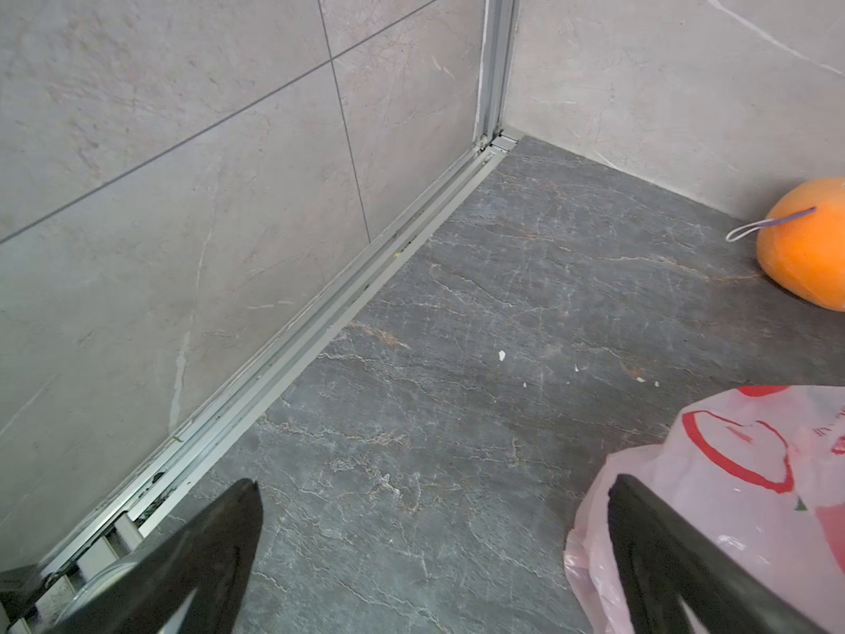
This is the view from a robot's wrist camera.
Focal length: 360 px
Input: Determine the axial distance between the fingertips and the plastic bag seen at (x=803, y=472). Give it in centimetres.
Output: Approx. 6.9cm
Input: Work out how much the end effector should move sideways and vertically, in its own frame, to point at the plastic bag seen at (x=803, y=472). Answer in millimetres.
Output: Right 199mm, down 73mm
